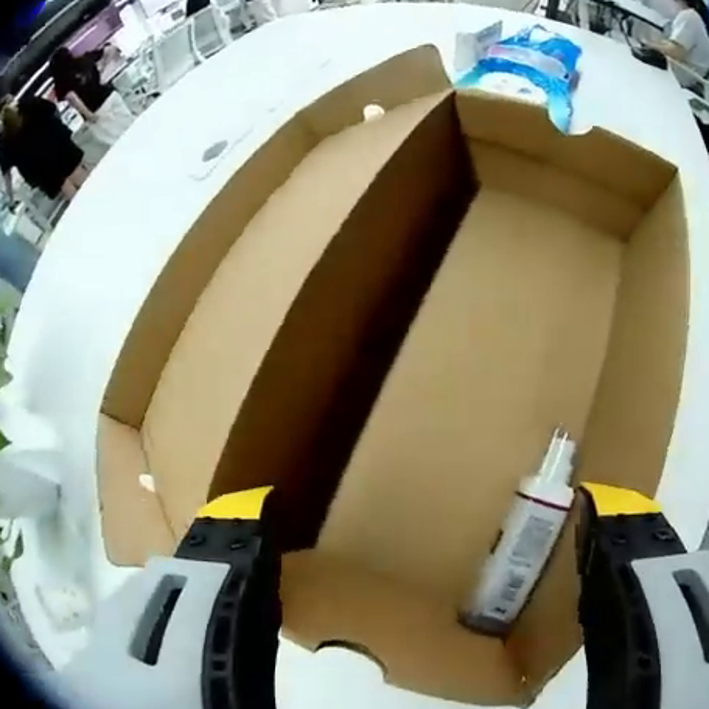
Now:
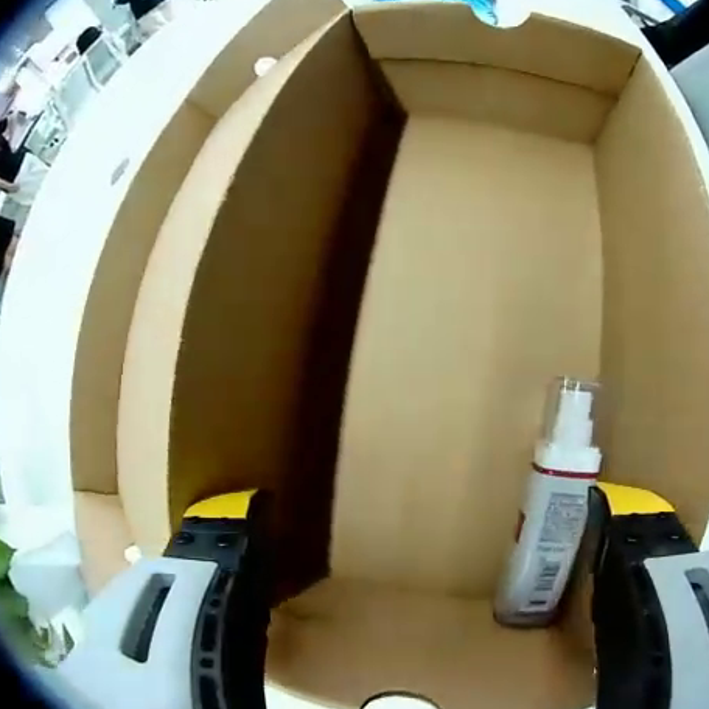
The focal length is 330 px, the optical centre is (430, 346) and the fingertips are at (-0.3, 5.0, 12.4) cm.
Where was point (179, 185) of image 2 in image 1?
[273, 190]
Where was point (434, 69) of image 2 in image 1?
[509, 155]
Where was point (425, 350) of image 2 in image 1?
[448, 384]
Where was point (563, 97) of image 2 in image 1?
[606, 199]
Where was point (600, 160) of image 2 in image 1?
[626, 257]
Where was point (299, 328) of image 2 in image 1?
[354, 342]
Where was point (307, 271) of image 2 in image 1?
[368, 299]
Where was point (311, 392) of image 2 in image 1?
[347, 397]
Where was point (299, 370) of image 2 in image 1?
[344, 376]
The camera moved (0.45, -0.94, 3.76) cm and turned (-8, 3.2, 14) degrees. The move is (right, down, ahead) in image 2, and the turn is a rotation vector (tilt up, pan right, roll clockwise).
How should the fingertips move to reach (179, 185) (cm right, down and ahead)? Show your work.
Same point in image 1: (273, 190)
Lens distortion: too large to triangulate
Depth by eye: about 16.7 cm
Right of the camera: about -18.4 cm
Down from the camera: about -11.8 cm
Offset = (right, down, depth) - fingertips = (-18.4, -11.8, 16.7) - (-0.3, 5.0, 12.4) = (-18.1, -16.8, 4.3) cm
Between the fingers? no
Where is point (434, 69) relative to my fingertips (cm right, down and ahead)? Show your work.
Same point in image 1: (509, 155)
Lens distortion: too large to triangulate
Depth by eye: about 13.5 cm
Right of the camera: about 0.3 cm
Down from the camera: about -15.4 cm
Offset = (right, down, depth) - fingertips = (0.3, -15.4, 13.5) - (-0.3, 5.0, 12.4) = (0.6, -20.4, 1.1) cm
Between the fingers? no
